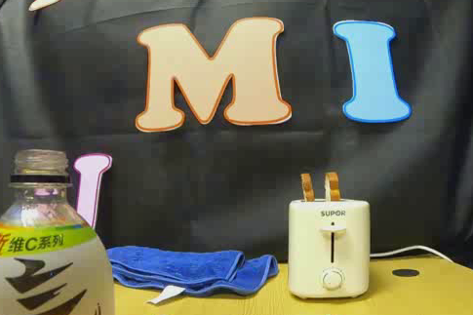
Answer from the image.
Would you say the cream toaster is wider than 9 in? (yes/no) Answer: No
If I'm looking through this camera, how far away is the folded blue towel? Round it. Answer: Looks like 19 in.
the bottle vs the cream toaster, which is further away Answer: The farther one is the cream toaster.
